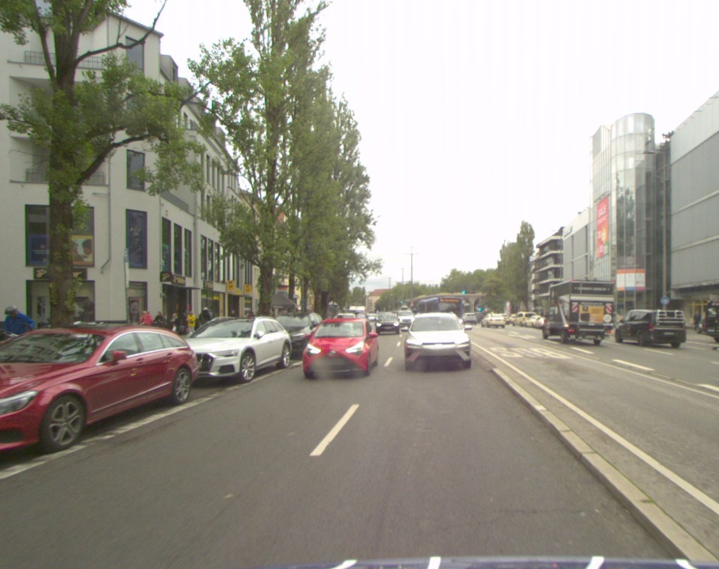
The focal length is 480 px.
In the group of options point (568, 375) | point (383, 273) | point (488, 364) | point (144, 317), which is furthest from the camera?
point (383, 273)

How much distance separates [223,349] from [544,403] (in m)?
7.16

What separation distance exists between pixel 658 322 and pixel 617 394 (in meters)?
14.9

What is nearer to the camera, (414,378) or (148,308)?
(414,378)

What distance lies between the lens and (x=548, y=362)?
14063 millimetres

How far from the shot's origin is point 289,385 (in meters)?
11.8

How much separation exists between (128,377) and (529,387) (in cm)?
688

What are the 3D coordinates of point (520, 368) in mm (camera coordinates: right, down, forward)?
(4416, 2281, 12394)

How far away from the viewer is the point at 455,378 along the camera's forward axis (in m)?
11.3

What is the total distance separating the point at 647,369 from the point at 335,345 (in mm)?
9296

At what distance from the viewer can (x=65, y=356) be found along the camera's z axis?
8156mm

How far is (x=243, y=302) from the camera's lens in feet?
181

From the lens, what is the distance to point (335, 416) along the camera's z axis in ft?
26.3

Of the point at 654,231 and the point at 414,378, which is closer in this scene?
the point at 414,378

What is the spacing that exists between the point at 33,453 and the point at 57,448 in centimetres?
39

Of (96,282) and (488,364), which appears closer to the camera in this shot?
(488,364)

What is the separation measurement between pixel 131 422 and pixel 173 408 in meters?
0.69

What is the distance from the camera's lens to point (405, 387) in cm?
1056

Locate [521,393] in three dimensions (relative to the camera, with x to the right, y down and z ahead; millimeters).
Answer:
(3079, 2046, 8557)

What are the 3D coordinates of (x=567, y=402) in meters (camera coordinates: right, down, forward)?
(3.58, 2.01, 7.63)

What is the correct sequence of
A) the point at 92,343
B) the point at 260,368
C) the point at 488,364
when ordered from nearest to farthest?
1. the point at 92,343
2. the point at 260,368
3. the point at 488,364

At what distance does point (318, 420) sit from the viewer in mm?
7745

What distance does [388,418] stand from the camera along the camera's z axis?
760cm
